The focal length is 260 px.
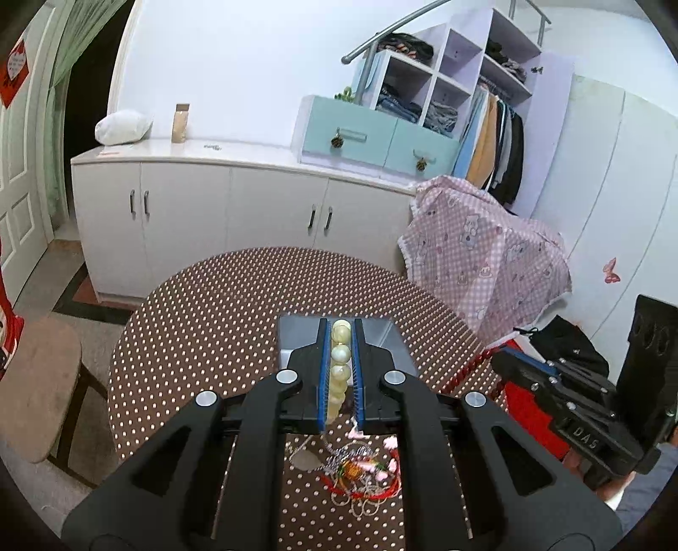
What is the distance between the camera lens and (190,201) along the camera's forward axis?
84.8 centimetres

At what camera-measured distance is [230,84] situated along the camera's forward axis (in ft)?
3.31

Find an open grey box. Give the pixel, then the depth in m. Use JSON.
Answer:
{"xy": [297, 335], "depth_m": 0.272}

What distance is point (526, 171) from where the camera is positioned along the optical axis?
1.15 meters

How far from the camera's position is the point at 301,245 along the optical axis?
1.08m

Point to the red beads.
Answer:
[471, 368]

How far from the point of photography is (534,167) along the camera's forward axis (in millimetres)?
1106

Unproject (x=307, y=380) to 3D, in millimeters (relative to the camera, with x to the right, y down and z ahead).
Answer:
(-11, 39, 79)

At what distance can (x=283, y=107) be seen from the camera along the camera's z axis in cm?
116.0

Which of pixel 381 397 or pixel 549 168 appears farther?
pixel 549 168

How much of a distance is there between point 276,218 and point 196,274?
0.63m

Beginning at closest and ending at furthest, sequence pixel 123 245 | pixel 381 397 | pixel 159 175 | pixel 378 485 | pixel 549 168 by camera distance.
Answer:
pixel 381 397 < pixel 378 485 < pixel 159 175 < pixel 123 245 < pixel 549 168

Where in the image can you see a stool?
(38,382)

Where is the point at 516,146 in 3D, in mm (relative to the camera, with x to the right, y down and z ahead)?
(954, -628, 1083)

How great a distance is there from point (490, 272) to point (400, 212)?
0.49 m

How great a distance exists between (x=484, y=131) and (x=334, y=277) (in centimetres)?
111.2

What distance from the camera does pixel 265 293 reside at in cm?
39.2

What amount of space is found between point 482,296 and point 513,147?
911mm

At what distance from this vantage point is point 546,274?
0.88m

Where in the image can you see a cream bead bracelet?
(341, 355)

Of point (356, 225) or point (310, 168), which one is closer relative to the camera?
point (310, 168)
